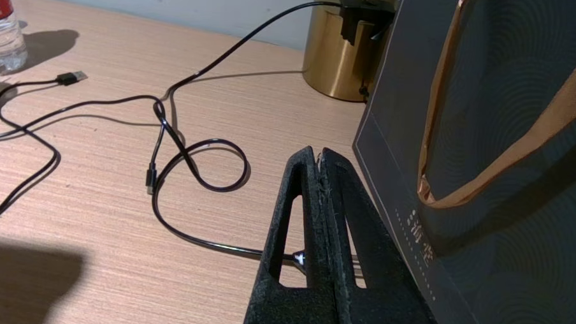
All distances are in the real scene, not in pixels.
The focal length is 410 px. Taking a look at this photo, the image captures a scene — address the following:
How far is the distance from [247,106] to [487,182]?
12.69 inches

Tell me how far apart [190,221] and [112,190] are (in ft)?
0.254

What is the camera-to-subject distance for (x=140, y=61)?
0.519 meters

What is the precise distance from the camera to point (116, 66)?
50.5 cm

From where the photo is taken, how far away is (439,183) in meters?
0.288

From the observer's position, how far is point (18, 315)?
0.269m

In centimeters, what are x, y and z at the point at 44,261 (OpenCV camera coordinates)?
(-17.9, 7.3, 30.1)

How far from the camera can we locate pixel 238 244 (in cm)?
33.7

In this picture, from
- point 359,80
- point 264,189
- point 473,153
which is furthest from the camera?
point 359,80

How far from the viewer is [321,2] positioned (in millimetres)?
485

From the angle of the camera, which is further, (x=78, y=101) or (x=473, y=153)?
(x=78, y=101)

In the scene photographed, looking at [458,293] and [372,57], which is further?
[372,57]

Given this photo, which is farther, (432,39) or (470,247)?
(432,39)

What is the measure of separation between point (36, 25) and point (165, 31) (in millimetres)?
166

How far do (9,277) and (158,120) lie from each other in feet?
0.679

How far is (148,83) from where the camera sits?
19.23 inches

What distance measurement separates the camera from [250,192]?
1.253 ft

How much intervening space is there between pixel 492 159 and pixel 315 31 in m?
0.315

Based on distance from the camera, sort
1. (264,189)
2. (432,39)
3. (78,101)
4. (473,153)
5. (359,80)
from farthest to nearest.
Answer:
(359,80), (78,101), (264,189), (432,39), (473,153)

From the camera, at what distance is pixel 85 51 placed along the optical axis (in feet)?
1.705

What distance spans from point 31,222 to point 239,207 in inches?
6.55

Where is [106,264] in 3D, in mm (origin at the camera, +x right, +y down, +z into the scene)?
(-136, 77, 306)

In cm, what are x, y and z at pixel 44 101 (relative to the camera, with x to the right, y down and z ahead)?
(-25.8, -6.4, 43.9)
